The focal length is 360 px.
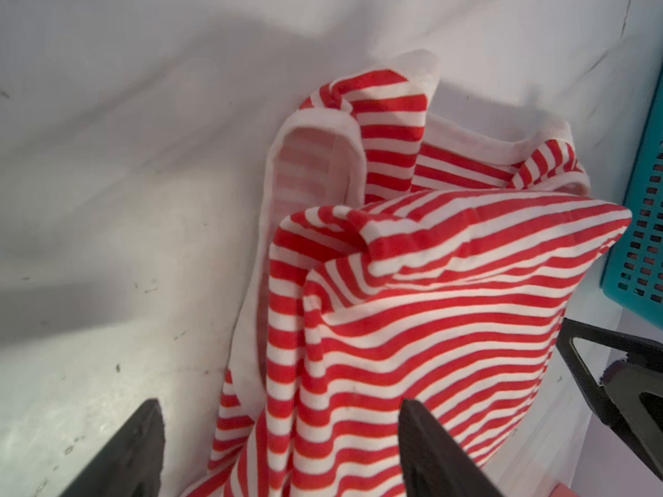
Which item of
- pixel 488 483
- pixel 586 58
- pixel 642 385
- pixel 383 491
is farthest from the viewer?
pixel 586 58

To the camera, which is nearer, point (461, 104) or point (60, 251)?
point (60, 251)

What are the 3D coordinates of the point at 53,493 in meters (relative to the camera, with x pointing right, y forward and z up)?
(-0.087, 0.108, -0.071)

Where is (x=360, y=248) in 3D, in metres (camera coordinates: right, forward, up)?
(0.008, 0.106, 0.000)

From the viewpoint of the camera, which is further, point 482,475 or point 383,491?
point 383,491

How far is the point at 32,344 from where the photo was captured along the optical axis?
0.09 m

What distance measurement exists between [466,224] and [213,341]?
0.10 metres

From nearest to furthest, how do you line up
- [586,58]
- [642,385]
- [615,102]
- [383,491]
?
[383,491]
[642,385]
[586,58]
[615,102]

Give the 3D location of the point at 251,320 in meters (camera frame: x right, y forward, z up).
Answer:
(-0.030, 0.131, -0.024)

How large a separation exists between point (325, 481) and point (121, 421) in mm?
70

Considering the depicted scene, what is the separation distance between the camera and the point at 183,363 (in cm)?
12.5

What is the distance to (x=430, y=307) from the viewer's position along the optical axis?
0.15 metres

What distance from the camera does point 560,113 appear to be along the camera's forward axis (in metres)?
0.26

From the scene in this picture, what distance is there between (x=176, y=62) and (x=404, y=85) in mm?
71

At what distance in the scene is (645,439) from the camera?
240 mm

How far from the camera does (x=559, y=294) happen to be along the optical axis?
188 millimetres

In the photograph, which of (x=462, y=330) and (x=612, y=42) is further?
(x=612, y=42)

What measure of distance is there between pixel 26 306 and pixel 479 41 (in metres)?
0.21

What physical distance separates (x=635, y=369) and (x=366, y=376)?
0.19 m

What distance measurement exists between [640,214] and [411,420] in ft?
1.39

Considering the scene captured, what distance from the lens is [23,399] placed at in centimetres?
9.5

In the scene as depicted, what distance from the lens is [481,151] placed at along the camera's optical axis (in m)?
0.20

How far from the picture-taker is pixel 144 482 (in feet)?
0.27
